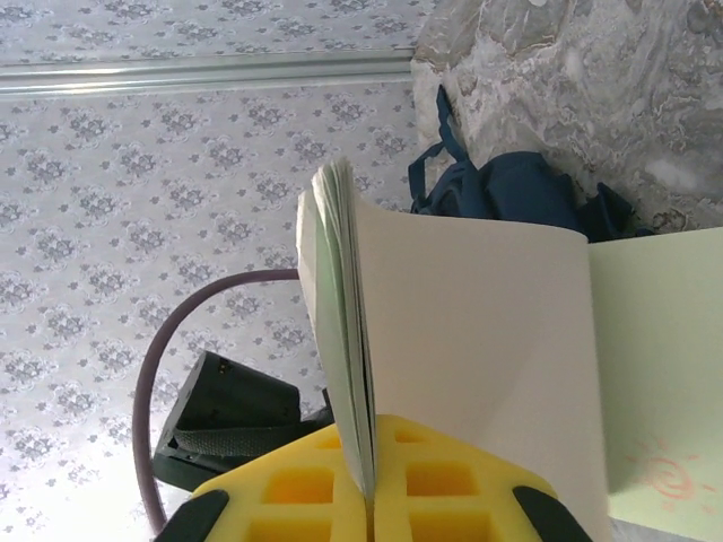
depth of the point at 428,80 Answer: 22.7 in.
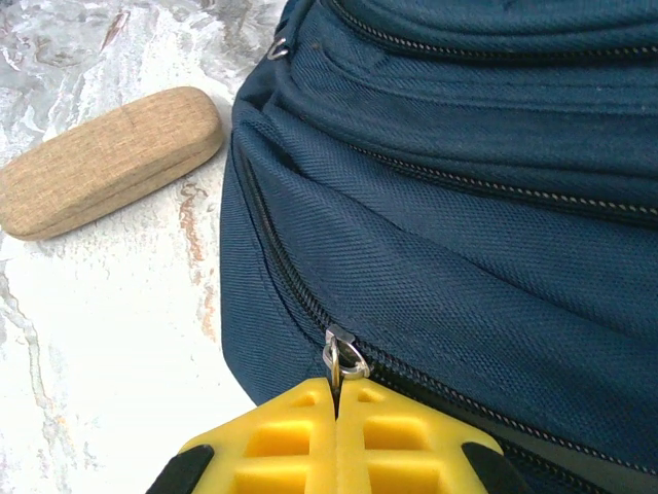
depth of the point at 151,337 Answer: 9.5 in.
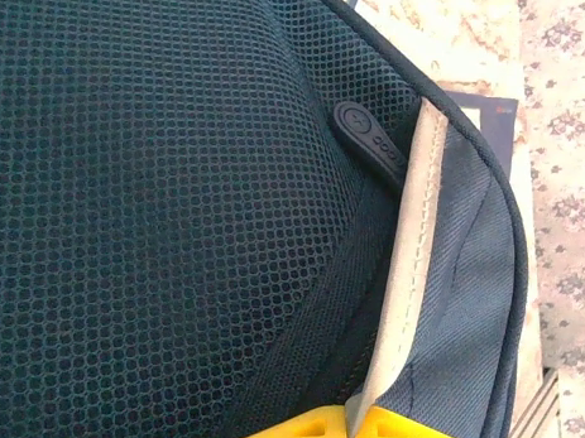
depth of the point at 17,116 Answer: 4.1 in.
